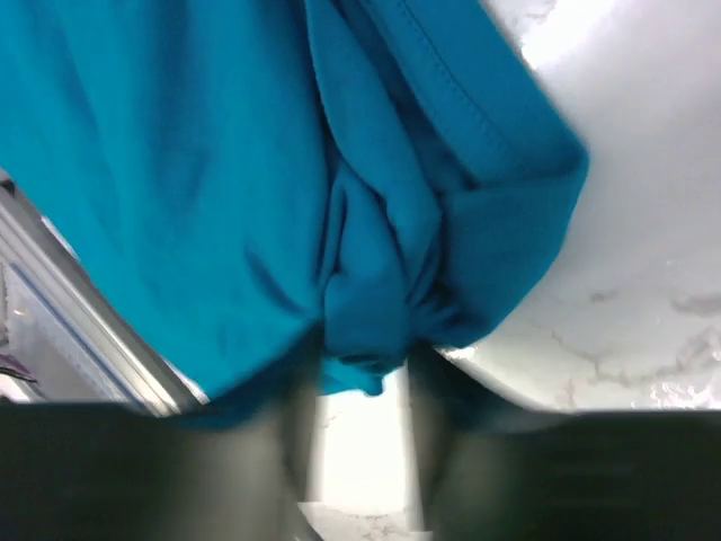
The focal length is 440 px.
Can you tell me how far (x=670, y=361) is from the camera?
0.112 meters

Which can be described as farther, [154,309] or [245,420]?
[154,309]

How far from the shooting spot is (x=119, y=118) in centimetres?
13.9

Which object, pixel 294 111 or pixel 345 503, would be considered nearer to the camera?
pixel 294 111

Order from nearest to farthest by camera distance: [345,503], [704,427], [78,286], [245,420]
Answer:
1. [704,427]
2. [245,420]
3. [345,503]
4. [78,286]

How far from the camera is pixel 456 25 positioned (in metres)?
0.096

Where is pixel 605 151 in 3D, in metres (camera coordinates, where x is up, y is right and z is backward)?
(0.027, 0.053, -0.097)

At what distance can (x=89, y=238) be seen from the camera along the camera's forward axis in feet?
0.634

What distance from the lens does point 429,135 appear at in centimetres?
10.9

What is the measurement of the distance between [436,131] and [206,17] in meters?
0.066

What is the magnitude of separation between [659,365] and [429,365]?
0.064 m

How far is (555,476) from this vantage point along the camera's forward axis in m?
0.033

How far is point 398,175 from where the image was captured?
11.0 centimetres

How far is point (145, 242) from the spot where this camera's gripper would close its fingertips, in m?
0.087

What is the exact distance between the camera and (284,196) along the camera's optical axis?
0.123m

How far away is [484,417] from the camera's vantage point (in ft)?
0.228

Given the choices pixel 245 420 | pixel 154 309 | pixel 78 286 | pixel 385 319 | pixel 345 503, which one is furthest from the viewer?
pixel 78 286

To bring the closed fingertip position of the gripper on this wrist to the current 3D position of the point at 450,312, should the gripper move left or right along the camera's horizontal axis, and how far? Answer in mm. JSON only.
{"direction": "right", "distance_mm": 25}

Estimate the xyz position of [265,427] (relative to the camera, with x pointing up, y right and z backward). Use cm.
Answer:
(-2.2, -1.4, -6.2)

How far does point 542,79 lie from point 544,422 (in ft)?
0.282

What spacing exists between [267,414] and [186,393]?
273 mm

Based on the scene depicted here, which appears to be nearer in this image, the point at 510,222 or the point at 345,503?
the point at 510,222

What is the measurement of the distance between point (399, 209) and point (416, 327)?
36mm

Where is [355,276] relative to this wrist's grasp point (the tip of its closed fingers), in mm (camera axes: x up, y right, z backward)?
(18, -1, 29)

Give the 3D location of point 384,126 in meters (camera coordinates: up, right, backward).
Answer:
(0.036, 0.004, -0.108)

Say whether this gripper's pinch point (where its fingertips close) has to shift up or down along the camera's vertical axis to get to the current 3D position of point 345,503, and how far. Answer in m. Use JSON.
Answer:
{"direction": "down", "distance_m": 0.113}

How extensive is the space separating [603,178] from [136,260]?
162 mm
